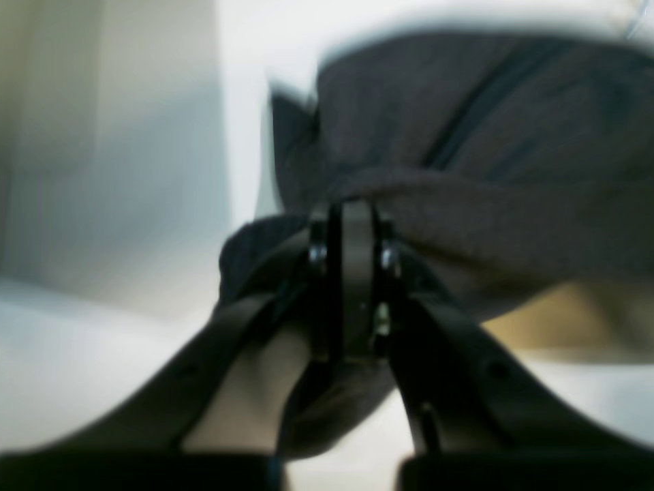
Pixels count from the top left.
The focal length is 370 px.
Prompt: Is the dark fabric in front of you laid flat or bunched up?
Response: bunched up

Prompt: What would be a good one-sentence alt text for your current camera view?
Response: A robot gripper reaches toward a crumpled piece of dark cloth against a blurry, pale background.

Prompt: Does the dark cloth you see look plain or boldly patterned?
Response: plain

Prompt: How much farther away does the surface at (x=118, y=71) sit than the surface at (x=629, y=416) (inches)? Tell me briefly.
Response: Around 4.0 in deeper.

